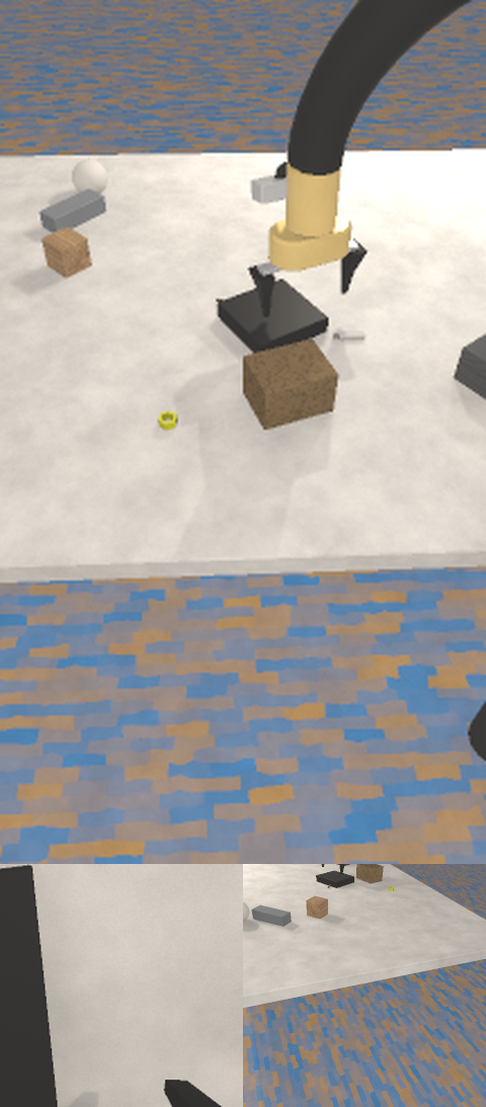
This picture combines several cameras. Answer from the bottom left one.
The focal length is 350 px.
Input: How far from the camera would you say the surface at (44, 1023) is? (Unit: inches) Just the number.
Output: 4.9
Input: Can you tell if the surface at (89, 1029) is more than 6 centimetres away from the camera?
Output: yes
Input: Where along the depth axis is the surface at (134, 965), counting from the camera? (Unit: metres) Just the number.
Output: 0.153
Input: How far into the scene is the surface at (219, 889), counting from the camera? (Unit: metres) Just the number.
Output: 0.152
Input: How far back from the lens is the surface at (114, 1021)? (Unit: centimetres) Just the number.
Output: 15.9
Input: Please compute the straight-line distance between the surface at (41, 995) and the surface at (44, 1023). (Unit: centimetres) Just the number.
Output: 1.0
